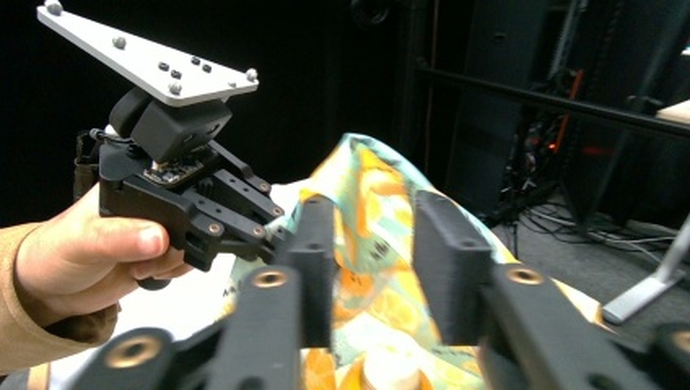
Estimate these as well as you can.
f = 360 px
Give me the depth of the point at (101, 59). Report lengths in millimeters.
About 148mm.
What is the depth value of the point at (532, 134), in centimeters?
About 178.8cm.
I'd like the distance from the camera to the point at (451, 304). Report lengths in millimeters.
About 76mm.
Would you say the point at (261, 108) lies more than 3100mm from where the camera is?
No.
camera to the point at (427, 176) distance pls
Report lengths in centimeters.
About 171.3cm.
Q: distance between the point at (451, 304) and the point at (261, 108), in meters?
About 1.358m.
